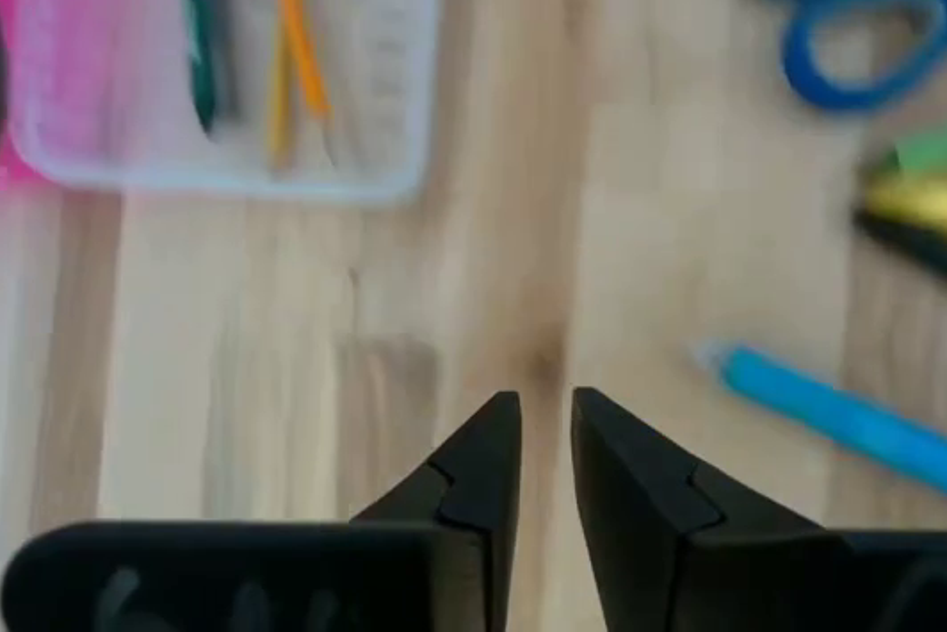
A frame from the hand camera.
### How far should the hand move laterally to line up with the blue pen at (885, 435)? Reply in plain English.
Should be 10.8 cm to the right.

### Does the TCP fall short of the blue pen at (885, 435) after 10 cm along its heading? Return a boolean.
False

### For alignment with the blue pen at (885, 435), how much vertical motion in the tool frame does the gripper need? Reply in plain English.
Looks like 3.7 cm down.

